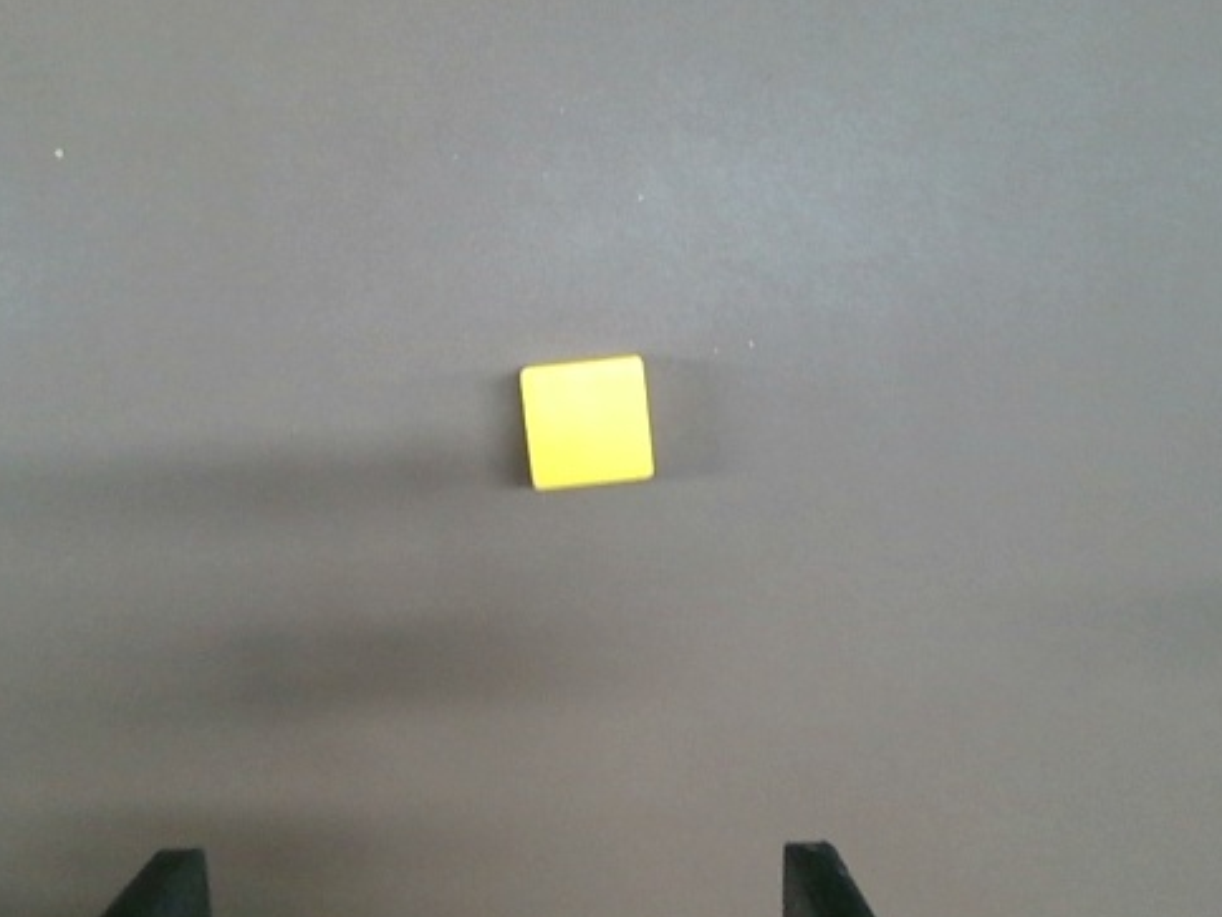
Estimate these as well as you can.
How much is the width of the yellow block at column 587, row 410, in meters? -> 0.050
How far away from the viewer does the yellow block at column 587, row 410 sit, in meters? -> 0.393
